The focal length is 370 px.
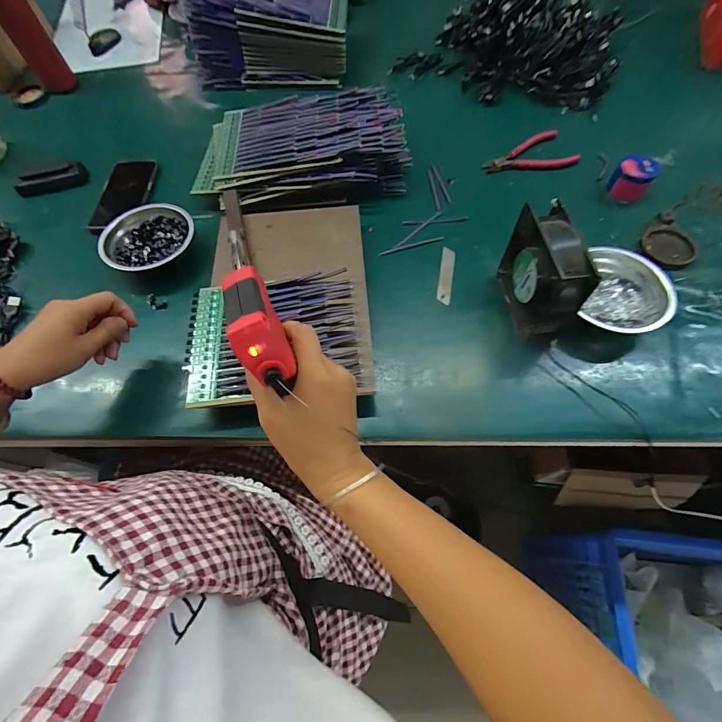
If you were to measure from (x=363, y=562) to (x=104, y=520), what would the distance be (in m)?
0.314

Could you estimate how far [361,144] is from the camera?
0.542m

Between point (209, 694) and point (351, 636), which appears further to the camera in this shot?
point (351, 636)

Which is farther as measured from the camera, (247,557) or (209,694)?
(247,557)

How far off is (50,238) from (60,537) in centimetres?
79.5

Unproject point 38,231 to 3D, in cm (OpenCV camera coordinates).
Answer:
(-64.5, -26.0, 73.7)

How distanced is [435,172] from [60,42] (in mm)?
932

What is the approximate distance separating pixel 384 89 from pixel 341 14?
35.7 cm

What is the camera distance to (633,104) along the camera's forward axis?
664 mm

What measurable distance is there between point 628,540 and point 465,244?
1.816 feet

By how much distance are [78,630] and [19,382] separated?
29.0cm

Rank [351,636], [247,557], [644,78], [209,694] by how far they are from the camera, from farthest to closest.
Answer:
[644,78]
[351,636]
[247,557]
[209,694]

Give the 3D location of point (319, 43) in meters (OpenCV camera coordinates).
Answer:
(-0.078, -0.589, 0.686)

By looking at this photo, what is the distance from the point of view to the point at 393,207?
593 mm

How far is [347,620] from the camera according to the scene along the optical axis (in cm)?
39.6

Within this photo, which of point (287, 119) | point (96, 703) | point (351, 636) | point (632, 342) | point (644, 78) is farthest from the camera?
point (644, 78)

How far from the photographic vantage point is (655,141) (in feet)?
2.073

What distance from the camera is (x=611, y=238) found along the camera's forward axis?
51.5cm

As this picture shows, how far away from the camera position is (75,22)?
2.626ft

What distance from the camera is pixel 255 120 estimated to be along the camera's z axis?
1.915 feet

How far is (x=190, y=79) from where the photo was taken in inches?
30.24

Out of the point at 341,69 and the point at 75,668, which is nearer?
the point at 75,668

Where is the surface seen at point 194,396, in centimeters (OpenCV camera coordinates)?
(-18.3, 3.9, 40.7)
